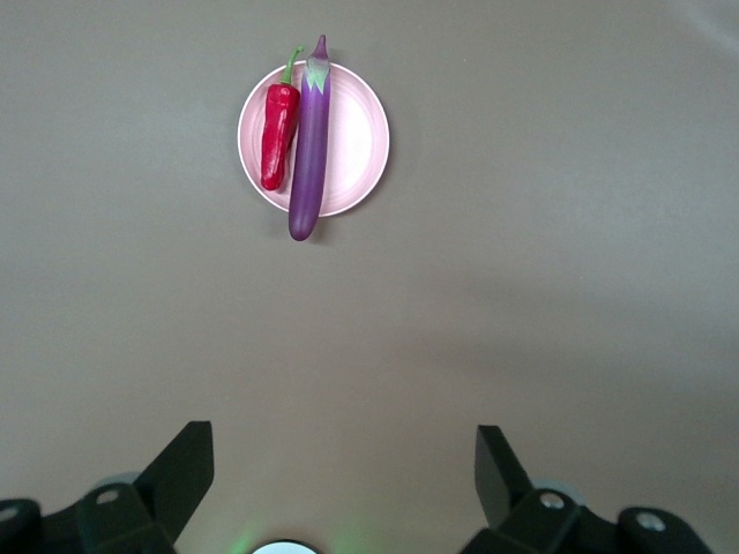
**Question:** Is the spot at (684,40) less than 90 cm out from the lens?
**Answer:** yep

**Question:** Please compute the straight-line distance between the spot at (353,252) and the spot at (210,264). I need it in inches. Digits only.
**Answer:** 8.1

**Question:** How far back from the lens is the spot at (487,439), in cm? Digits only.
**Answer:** 13.9

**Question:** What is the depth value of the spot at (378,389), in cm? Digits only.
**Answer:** 66.8

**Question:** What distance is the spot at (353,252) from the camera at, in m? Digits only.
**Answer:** 0.635

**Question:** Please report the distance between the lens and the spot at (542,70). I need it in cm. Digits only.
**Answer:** 59.4

